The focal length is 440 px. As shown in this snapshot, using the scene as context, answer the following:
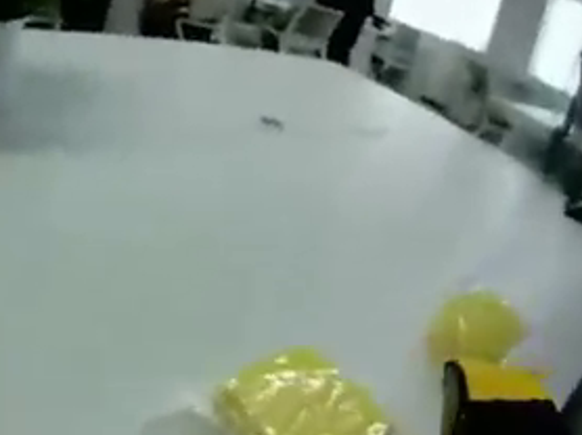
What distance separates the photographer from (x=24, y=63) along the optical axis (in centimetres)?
65.8

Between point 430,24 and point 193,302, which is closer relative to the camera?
point 193,302

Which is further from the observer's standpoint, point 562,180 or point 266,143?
point 562,180

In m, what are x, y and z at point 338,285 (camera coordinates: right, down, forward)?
(0.044, 0.062, 0.404)

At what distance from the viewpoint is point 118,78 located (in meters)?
0.715

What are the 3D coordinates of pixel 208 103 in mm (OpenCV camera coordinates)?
(-139, -194, 728)

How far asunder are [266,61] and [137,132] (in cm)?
71.2

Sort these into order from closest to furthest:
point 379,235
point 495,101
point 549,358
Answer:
point 549,358
point 379,235
point 495,101

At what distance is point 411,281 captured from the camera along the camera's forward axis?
1.457 ft

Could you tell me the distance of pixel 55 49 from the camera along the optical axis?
2.552 ft

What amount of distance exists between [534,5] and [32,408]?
543.1 cm

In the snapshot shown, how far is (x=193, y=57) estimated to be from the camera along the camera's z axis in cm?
99.4

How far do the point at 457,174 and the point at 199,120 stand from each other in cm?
48.7

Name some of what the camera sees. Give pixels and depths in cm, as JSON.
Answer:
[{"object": "round block", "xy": [476, 325], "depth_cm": 34.6}, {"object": "squarer block", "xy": [302, 417], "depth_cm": 22.5}]

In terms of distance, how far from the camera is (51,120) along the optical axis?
1.650 ft

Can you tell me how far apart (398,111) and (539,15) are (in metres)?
4.352

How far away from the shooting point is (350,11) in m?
3.470

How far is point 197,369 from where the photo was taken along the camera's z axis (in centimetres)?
27.5
